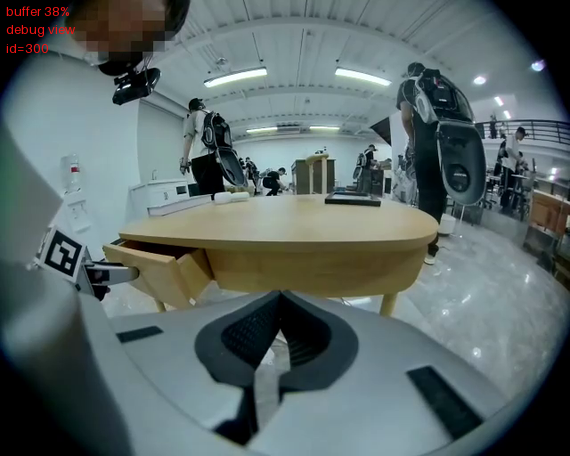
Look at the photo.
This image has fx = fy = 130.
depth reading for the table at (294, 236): 171mm
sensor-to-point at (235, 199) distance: 532mm
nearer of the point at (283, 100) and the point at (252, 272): the point at (252, 272)
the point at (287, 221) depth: 234mm
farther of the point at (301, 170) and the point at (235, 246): the point at (301, 170)
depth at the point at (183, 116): 2455mm
